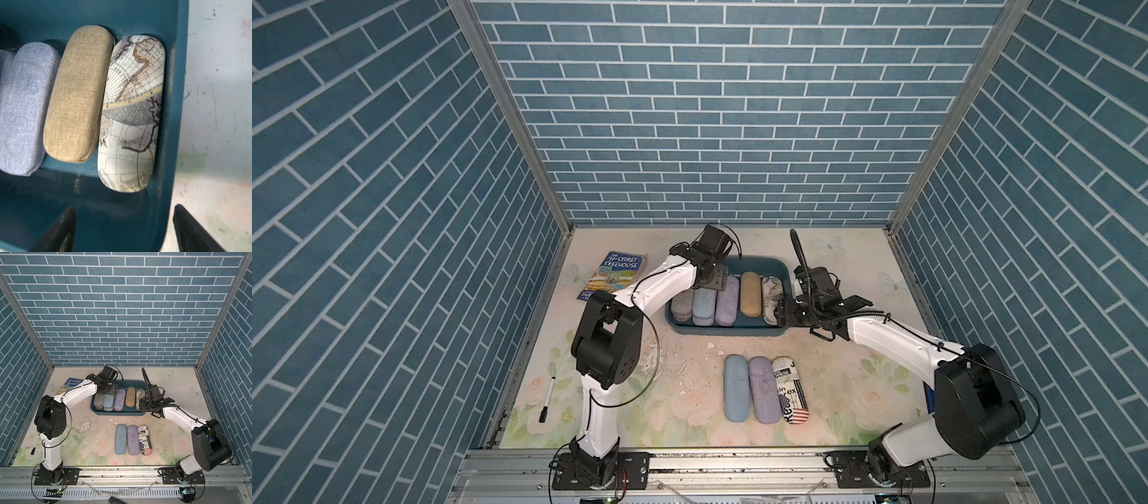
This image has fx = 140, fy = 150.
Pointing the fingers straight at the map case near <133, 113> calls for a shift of 0.5 inches right and 1.4 inches up.
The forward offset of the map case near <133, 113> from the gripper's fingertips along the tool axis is 2.8 inches.
